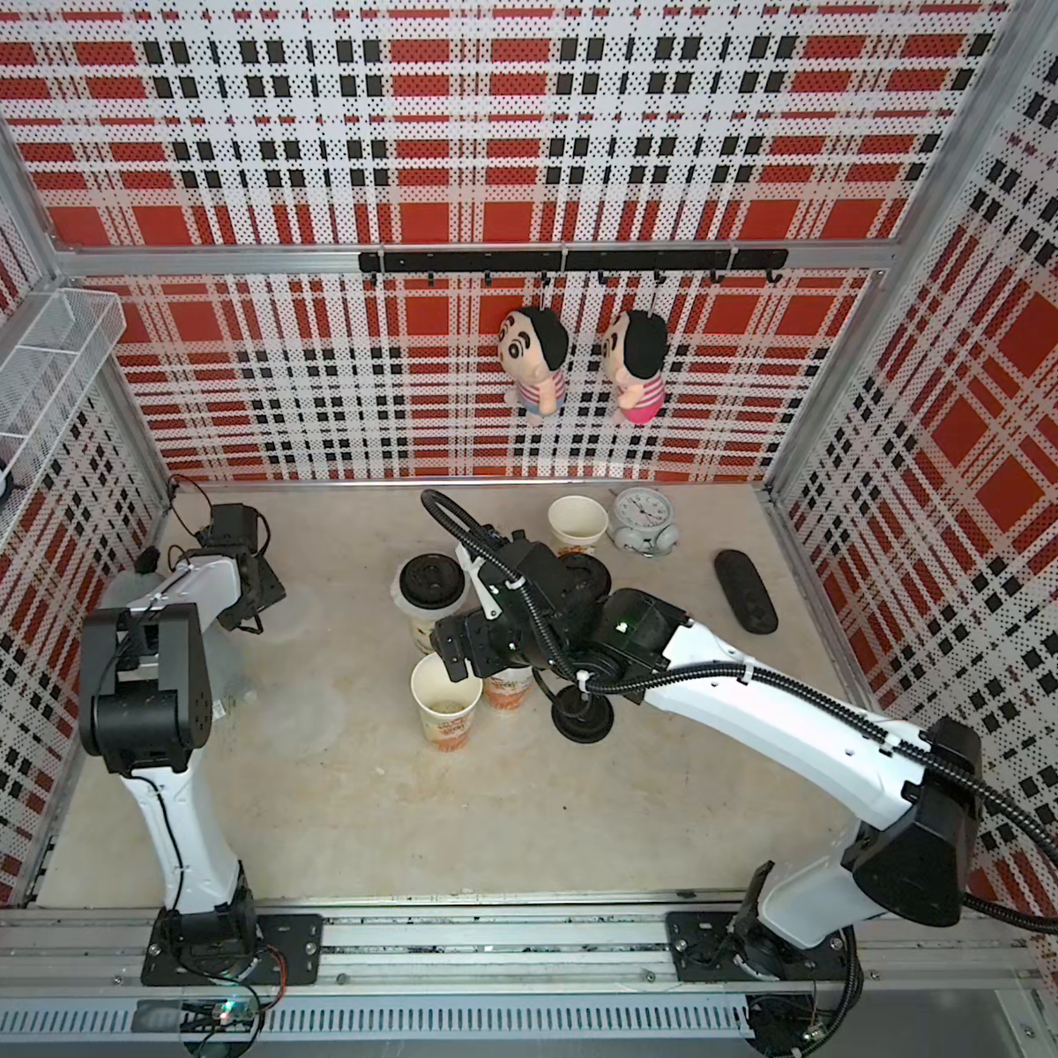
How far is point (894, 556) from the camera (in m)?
0.958
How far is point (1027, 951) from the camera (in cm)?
74.6
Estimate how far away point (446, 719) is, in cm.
78.0
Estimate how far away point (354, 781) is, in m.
0.883
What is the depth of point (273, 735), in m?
0.923
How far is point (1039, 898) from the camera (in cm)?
73.0
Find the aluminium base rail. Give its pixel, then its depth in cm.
(1003, 971), 73.5 cm
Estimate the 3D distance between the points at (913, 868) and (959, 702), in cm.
56.1
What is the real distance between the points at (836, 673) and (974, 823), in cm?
58.3
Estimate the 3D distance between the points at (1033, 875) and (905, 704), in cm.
25.3
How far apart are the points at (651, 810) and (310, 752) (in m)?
0.470
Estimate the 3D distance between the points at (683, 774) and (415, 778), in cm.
36.9
